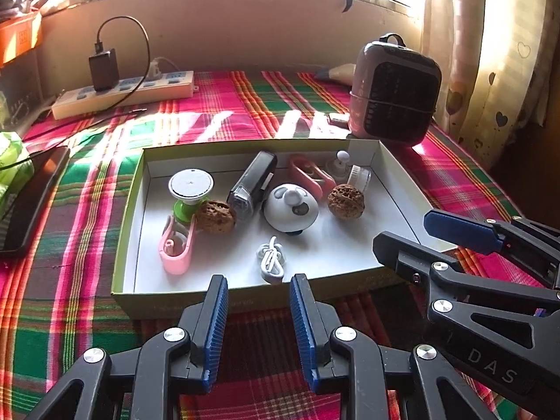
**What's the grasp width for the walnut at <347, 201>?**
3.0cm

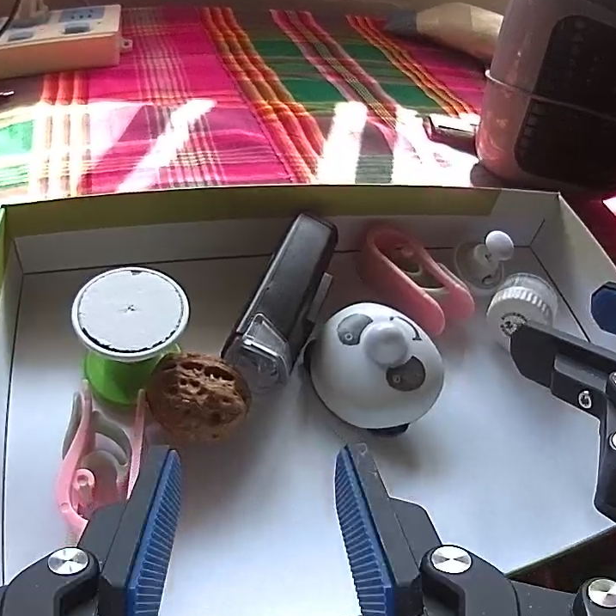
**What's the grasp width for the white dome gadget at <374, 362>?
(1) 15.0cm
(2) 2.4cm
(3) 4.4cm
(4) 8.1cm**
(3) 4.4cm

